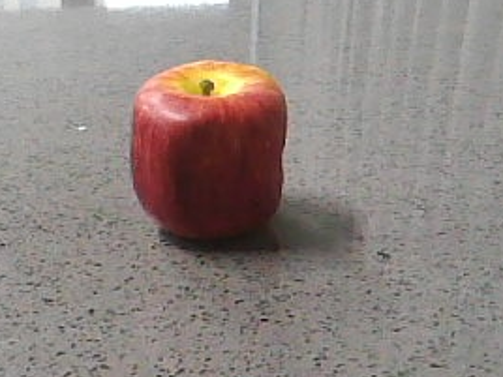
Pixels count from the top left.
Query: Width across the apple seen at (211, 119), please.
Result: 2.3 inches
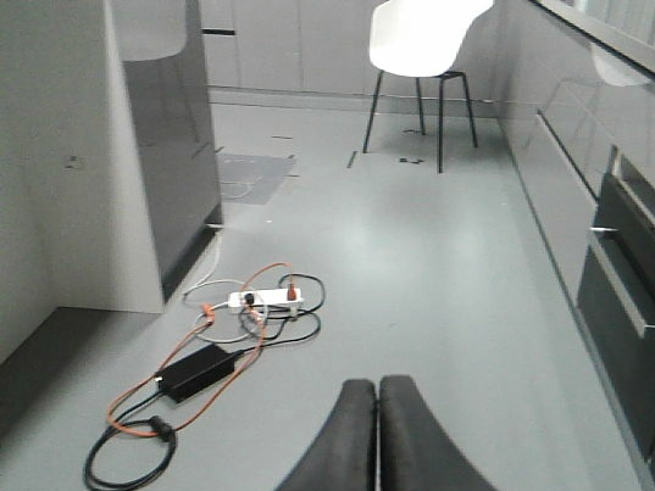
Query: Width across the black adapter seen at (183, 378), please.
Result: 3.7 inches
